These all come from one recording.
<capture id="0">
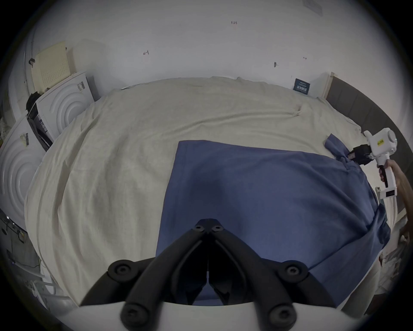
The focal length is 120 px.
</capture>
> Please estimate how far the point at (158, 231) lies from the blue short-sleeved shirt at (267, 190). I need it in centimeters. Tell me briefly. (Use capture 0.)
roughly 17.3 centimetres
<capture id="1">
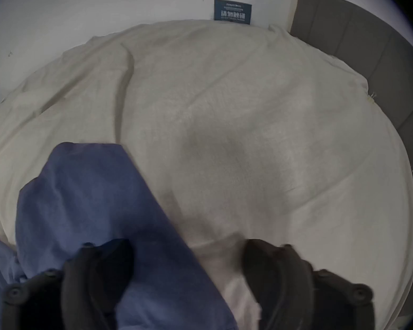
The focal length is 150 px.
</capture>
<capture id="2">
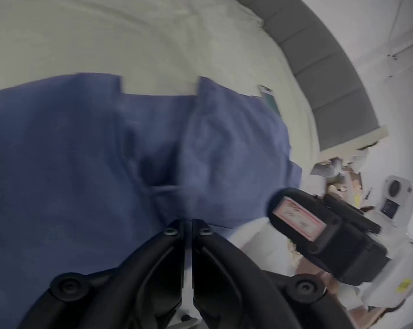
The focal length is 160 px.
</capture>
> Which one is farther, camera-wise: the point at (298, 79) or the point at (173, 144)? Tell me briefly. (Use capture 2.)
The point at (298, 79), I'd say.
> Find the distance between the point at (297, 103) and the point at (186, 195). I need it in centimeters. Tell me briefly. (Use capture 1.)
About 16.3 centimetres apart.
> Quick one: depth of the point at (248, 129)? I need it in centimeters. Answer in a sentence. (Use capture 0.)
That's 27.1 centimetres.
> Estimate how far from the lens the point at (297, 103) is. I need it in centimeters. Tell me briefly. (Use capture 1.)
Approximately 15.1 centimetres.
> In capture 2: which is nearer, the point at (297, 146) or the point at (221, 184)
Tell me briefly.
The point at (221, 184), by the look of it.
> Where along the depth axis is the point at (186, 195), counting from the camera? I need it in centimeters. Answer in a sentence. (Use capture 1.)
That's 10.0 centimetres.
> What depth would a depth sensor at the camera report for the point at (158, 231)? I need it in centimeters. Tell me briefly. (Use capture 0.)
About 13.9 centimetres.
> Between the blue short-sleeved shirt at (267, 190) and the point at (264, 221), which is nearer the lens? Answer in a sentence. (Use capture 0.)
That's the point at (264, 221).
